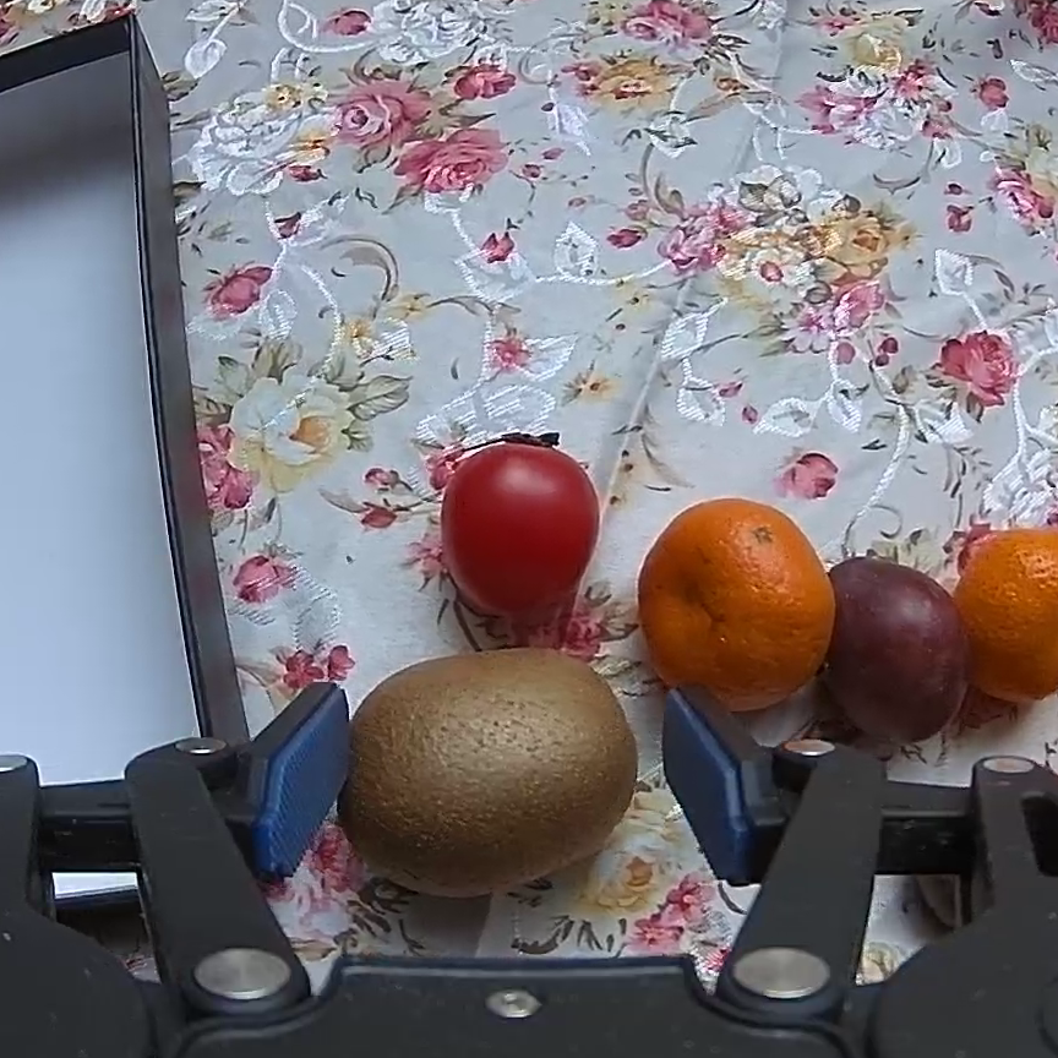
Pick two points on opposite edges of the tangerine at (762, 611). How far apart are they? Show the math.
Actual size ≈ 4.0 cm
Edges: (642, 569), (830, 636)
Size in the image = √((830 − 642)² + (636 − 569)²) = 200 px
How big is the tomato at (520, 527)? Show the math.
Actual size ≈ 3.7 cm
Edges: (520, 435), (520, 615)
Size in the image = 615 − 435 = 180 px
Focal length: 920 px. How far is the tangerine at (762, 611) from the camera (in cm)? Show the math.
Distance from the camera = focal length × actual size / size in the image = 920 × 4.0 / 200 = 18.4 cm
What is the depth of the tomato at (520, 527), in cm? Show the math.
Distance from the camera = focal length × actual size / size in the image = 920 × 3.7 / 180 = 18.9 cm
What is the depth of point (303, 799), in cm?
10.6
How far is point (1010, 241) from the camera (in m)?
0.237
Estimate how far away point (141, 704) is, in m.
0.187
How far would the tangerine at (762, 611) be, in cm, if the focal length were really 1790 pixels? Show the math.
Distance from the camera = focal length × actual size / size in the image = 1790 × 4.0 / 200 = 35.8 cm
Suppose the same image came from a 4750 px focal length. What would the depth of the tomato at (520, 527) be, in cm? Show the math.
Distance from the camera = focal length × actual size / size in the image = 4750 × 3.7 / 180 = 97.6 cm
